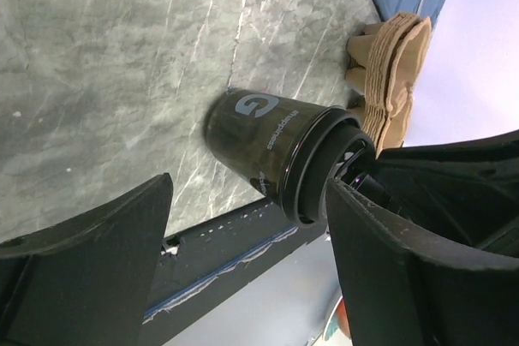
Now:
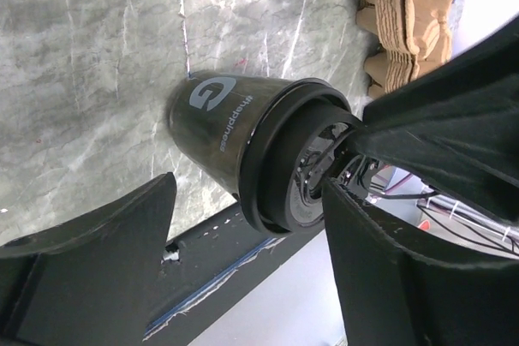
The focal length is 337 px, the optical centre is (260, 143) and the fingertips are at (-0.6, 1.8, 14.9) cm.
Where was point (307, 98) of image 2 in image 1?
[342, 118]
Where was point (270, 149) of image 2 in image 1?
[313, 151]
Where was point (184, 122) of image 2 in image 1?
[226, 125]
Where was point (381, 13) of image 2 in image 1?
[370, 74]
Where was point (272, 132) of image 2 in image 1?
[320, 138]
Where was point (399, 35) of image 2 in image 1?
[381, 93]
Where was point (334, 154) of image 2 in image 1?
[348, 168]
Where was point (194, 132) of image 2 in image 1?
[235, 134]
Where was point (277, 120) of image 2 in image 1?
[324, 129]
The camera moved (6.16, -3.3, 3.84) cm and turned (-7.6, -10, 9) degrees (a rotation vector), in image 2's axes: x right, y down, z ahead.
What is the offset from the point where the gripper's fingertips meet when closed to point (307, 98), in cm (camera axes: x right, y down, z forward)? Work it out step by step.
Same point in image 1: (342, 118)
Lens distortion: small
Without the rotation = (342, 118) rotated by (7.6, 10, -9) degrees = (401, 51)
Parallax in x = 401 - 307 = 94 px
Pixels from centre = 401 - 260 = 141 px
Depth = (focal length × move right - pixels from centre × move ahead) / parallax = (337 × 6.16 - 141 × 3.84) / 94 = (2075.92 - 541.44) / 94 = 1534.48 / 94 = 16.3 cm
Right of the camera = (x - centre x) × depth / focal length = (307 - 260) × 16.3 / 337 = 2.3 cm
Down from the camera = (y - centre y) × depth / focal length = (98 - 143) × 16.3 / 337 = -2.2 cm
Offset = (right, down, depth) - fingertips = (2.3, -2.2, 16.3) - (-0.6, 1.8, 14.9) = (2.9, -4.0, 1.4) cm
Between the fingers? no
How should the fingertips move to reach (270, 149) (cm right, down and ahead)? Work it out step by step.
Same point in image 1: (313, 151)
Lens distortion: small
Without the rotation = (313, 151) rotated by (7.6, 10, -9) degrees = (373, 92)
Parallax in x = 373 - 270 = 103 px
Pixels from centre = 373 - 260 = 113 px
Depth = (focal length × move right - pixels from centre × move ahead) / parallax = (337 × 6.16 - 113 × 3.84) / 103 = (2075.92 - 433.92) / 103 = 1642 / 103 = 15.9 cm
Right of the camera = (x - centre x) × depth / focal length = (270 - 260) × 15.9 / 337 = 0.5 cm
Down from the camera = (y - centre y) × depth / focal length = (149 - 143) × 15.9 / 337 = 0.3 cm
Offset = (right, down, depth) - fingertips = (0.5, 0.3, 15.9) - (-0.6, 1.8, 14.9) = (1.1, -1.5, 1.0) cm
Between the fingers? no
